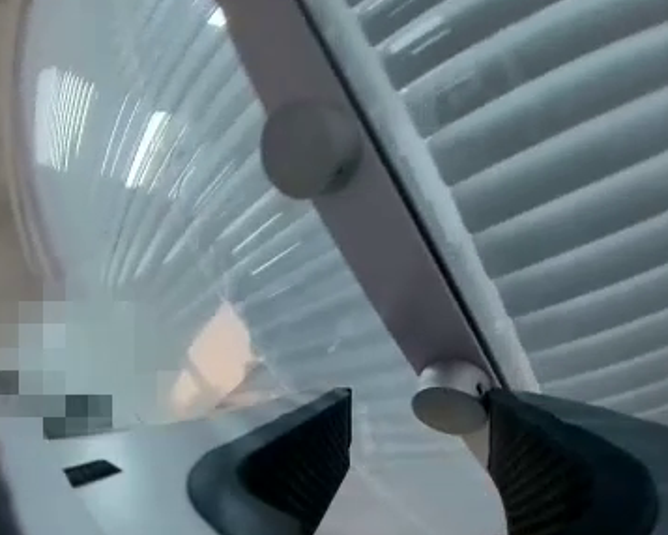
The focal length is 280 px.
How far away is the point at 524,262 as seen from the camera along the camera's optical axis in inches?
3.67

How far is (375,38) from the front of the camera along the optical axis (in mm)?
91

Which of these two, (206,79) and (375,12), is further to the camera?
(206,79)

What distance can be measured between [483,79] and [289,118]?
0.227 ft

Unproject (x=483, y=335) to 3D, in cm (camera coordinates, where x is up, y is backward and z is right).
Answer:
(-3.4, -12.0, 7.0)

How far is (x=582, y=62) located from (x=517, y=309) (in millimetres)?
101

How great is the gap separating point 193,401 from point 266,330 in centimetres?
26.7

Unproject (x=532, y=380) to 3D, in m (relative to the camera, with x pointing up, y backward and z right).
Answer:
(-0.060, -0.113, 0.095)

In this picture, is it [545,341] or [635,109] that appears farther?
[545,341]

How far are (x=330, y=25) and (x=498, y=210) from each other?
0.106 metres

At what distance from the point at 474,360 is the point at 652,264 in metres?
0.083

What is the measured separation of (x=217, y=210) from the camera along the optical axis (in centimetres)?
19.5

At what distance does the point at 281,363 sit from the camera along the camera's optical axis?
22.9 centimetres

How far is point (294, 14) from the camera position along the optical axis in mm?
85

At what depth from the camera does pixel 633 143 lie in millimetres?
55

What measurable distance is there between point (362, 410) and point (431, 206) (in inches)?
6.31

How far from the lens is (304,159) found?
9.1 centimetres

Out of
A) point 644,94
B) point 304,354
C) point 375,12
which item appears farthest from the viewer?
point 304,354

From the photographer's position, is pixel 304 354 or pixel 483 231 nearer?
pixel 483 231

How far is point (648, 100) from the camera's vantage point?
0.046 metres

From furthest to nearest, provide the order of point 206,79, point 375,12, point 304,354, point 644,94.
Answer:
point 304,354 > point 206,79 > point 375,12 > point 644,94

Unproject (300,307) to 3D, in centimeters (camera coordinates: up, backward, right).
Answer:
(-2.6, -18.8, -2.2)

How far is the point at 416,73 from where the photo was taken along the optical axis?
3.50 inches
